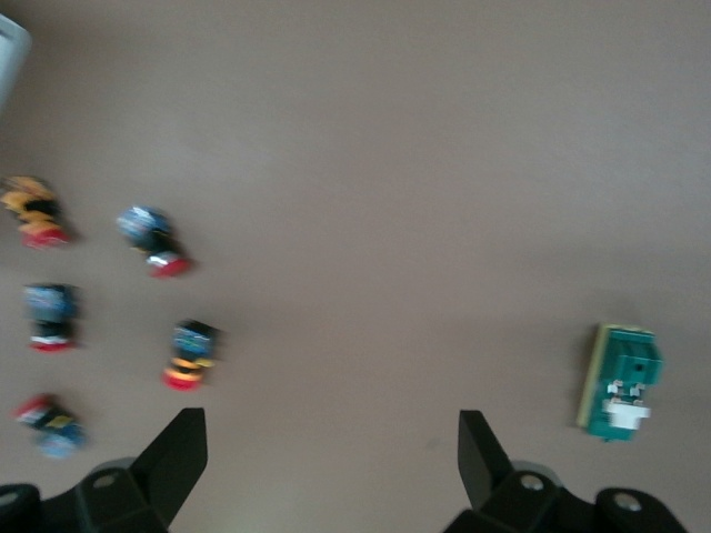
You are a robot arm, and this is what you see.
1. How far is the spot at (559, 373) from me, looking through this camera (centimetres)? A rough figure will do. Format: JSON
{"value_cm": 48}
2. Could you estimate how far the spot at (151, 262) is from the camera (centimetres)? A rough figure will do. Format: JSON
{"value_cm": 46}
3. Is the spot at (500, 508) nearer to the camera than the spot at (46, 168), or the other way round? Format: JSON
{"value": "spot at (500, 508)"}
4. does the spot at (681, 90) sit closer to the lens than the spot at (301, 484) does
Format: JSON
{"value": true}
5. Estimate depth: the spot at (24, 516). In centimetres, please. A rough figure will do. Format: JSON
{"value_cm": 10}
